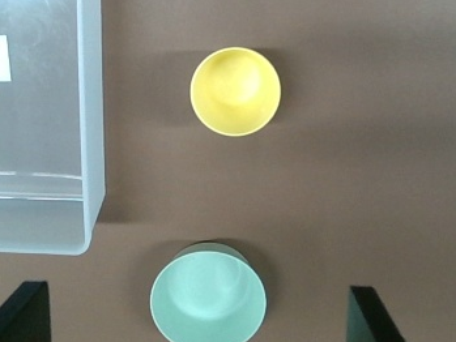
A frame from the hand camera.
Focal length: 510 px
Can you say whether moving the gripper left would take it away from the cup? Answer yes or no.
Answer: Yes.
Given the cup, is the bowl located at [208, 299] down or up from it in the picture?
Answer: Down.
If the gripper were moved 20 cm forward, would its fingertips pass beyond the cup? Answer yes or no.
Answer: No.
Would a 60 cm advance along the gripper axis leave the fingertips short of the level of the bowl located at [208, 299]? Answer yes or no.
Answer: No.
